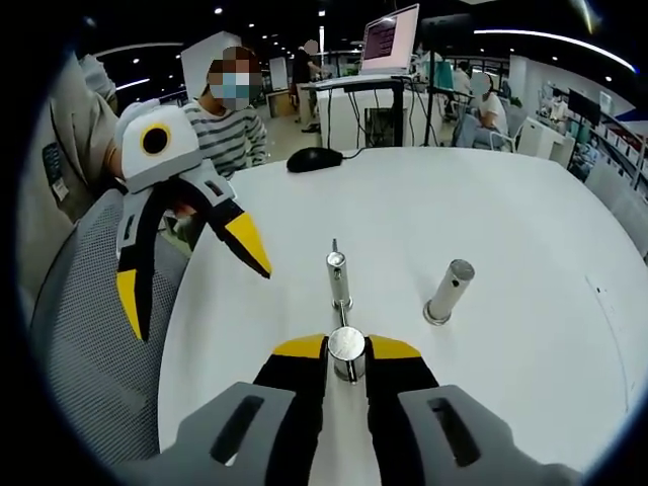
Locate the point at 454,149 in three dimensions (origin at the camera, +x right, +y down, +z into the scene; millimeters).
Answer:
(301, -247, 461)

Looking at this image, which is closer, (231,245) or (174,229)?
(231,245)

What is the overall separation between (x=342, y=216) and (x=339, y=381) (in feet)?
0.664

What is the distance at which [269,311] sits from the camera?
0.189 meters

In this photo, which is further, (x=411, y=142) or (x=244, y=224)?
(x=411, y=142)

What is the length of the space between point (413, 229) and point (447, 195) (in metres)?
0.112

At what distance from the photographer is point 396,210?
285 millimetres

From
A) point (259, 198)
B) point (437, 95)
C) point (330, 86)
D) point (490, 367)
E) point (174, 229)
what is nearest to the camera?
point (490, 367)

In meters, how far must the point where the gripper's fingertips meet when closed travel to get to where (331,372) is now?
0.044

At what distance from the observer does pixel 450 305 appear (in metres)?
0.147

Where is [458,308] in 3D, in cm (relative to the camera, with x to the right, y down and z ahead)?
(11.2, 6.1, 17.3)

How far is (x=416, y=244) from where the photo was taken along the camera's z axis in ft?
0.775

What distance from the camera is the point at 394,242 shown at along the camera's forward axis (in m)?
0.241

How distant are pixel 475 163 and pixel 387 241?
0.359 m

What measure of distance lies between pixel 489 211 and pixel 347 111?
1.845 meters

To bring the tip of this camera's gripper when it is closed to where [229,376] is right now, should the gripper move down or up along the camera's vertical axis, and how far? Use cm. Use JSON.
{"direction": "down", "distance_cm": 5.3}

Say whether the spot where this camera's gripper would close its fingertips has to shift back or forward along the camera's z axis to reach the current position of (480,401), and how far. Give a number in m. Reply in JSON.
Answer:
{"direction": "back", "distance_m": 0.019}

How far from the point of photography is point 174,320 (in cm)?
17.9

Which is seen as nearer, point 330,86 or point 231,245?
point 231,245

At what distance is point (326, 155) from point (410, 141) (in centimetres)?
180.4

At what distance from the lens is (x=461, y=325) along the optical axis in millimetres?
159

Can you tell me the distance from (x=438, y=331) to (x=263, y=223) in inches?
10.00

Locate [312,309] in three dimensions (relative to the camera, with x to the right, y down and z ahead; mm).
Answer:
(-24, 60, 189)

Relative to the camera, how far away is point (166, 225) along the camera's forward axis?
29.97 inches

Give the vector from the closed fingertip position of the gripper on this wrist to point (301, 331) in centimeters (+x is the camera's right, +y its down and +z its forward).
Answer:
(-3.6, 1.4, 4.7)

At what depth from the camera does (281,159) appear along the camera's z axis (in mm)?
2395

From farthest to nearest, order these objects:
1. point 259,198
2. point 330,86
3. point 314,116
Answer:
point 314,116, point 330,86, point 259,198
